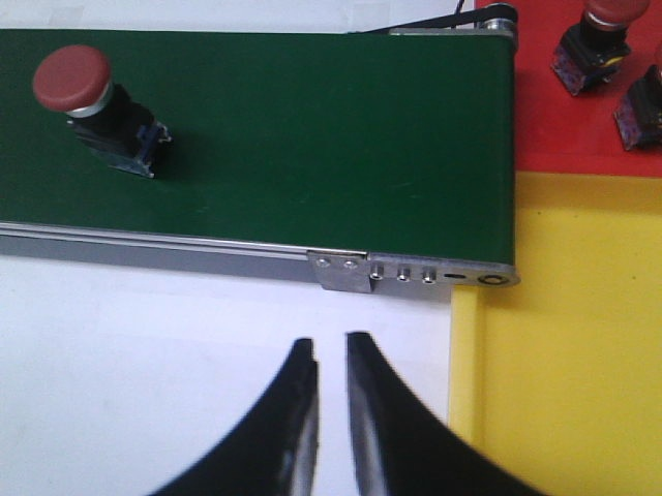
<question>how far away is point column 175, row 231 from the red button at column 89, row 103
Use inches. If something is missing from the image, reply "None".</question>
<answer>3.3</answer>
<question>Find a yellow tray. Give the pixel, then the depth in inches. If something is missing from the image, reply "None".</question>
<answer>column 578, row 331, 12.2 inches</answer>
<question>From point column 72, row 267, how far is point column 65, row 289? Use inches.</question>
<answer>0.7</answer>
<question>Distance from camera to point column 140, row 47: does it exceed 29 inches? Yes or no?</question>
<answer>no</answer>
